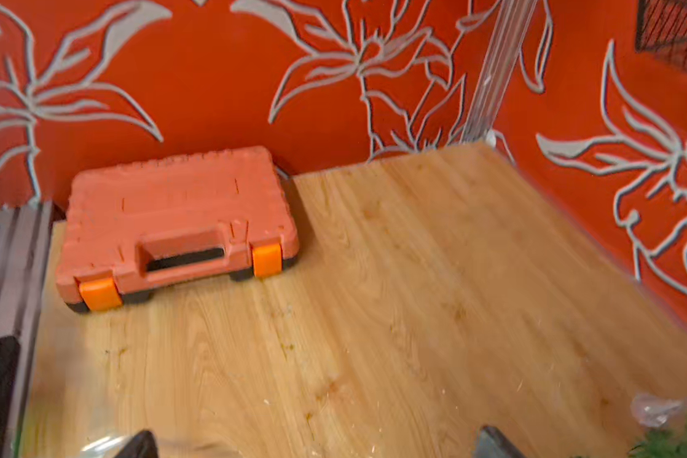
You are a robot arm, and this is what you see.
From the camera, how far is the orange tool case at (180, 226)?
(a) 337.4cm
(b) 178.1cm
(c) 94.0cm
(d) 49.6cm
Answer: d
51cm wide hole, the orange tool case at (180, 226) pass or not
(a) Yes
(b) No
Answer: a
